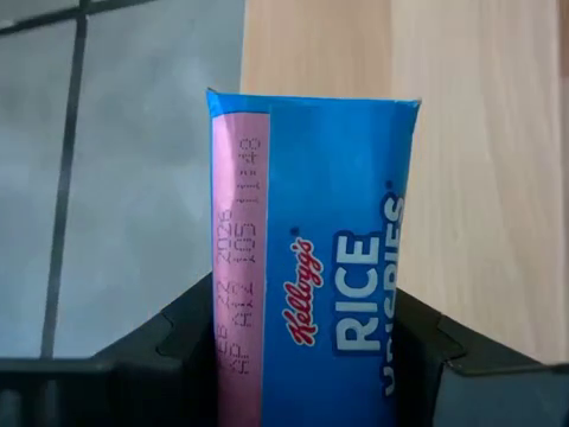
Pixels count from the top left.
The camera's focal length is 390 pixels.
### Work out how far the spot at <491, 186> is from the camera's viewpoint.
226 mm

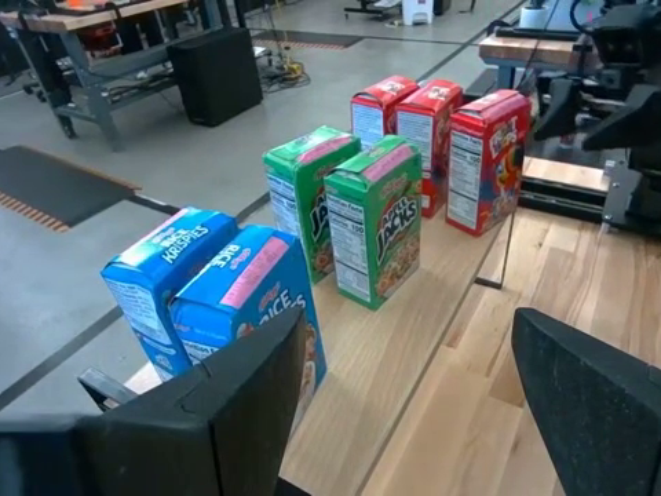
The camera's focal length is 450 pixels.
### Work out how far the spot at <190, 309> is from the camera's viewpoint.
228 mm

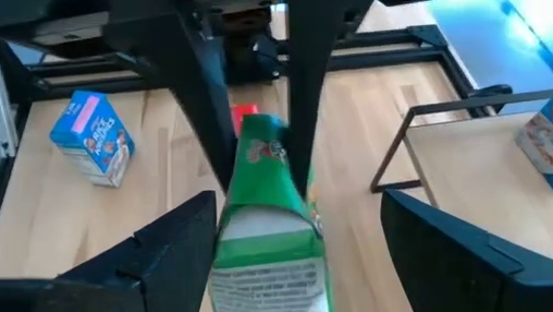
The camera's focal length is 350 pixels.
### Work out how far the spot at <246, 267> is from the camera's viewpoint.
103 mm

